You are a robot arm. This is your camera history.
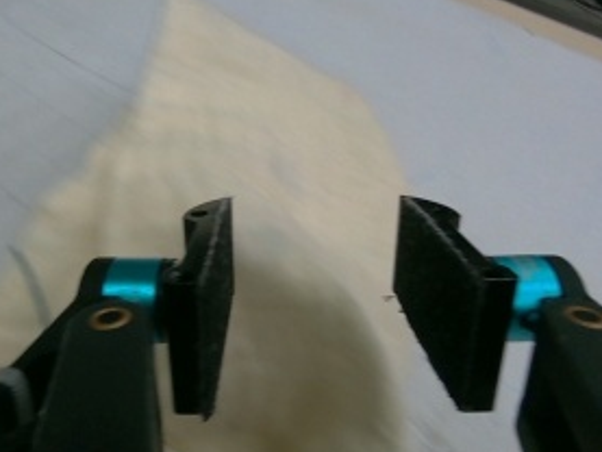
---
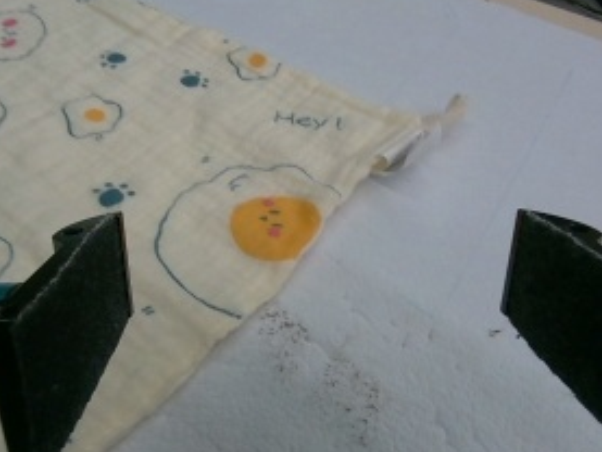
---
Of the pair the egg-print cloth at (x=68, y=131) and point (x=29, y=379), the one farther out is the egg-print cloth at (x=68, y=131).
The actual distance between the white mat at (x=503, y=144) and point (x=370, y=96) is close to 2.7 inches.
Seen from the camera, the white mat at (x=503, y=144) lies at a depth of 9.3 inches.
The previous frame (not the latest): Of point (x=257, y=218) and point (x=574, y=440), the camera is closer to point (x=574, y=440).
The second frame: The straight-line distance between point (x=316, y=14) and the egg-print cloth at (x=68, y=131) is 6.8 inches.
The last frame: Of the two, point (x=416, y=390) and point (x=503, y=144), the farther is point (x=503, y=144).
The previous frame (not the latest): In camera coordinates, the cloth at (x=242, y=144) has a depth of 9.2 inches.
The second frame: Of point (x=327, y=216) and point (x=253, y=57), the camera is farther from point (x=253, y=57).
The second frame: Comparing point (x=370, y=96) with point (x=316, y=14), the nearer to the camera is point (x=370, y=96).
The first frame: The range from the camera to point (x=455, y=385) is 3.3 inches.
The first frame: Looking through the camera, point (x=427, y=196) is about 9.0 inches away.
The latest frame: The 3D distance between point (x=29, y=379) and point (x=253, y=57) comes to 9.1 inches.
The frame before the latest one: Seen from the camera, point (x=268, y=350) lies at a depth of 6.8 inches.
